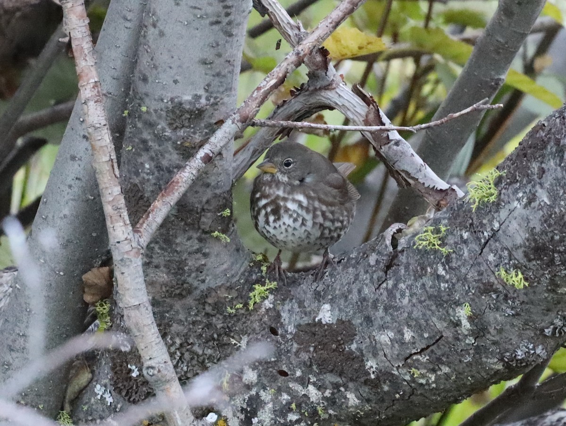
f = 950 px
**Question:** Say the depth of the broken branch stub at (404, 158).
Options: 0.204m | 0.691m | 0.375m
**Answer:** 0.691m

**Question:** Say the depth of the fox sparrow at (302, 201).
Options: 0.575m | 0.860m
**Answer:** 0.860m

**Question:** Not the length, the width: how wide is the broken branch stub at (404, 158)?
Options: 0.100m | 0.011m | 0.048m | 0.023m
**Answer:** 0.023m

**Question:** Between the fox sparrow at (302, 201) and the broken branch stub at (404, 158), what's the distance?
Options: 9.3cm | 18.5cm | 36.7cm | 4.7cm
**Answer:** 18.5cm

